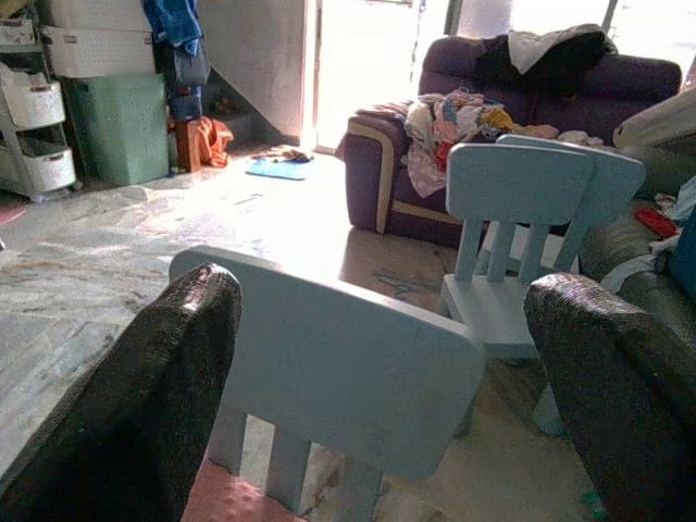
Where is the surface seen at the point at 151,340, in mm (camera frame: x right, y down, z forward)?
(-30, 13, 67)

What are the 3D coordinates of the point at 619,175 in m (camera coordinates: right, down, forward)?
(0.669, -0.191, 1.079)

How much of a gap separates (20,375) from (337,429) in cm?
106.4

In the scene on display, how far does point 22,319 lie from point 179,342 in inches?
62.49

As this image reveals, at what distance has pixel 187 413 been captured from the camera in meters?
0.072

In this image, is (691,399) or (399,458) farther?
(399,458)

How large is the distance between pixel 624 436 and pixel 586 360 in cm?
1.3

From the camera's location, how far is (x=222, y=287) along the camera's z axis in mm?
92

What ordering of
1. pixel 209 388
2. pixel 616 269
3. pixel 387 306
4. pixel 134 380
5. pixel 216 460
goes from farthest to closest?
1. pixel 616 269
2. pixel 216 460
3. pixel 387 306
4. pixel 209 388
5. pixel 134 380

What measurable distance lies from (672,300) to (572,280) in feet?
3.247

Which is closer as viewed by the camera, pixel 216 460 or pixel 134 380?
pixel 134 380

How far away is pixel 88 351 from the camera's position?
1224 millimetres

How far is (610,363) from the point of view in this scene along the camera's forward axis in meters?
0.073

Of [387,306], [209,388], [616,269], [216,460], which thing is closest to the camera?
[209,388]

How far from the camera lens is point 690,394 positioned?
0.062 meters

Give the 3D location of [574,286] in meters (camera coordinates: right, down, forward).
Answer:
(0.047, 0.007, 0.090)

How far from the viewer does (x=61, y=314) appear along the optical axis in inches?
53.30

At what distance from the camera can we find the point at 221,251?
0.494 metres

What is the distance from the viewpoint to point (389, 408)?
449 millimetres

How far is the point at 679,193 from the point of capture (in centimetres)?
129.5

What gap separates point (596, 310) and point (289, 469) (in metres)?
0.516

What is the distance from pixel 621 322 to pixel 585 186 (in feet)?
3.839

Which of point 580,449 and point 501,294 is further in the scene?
point 501,294
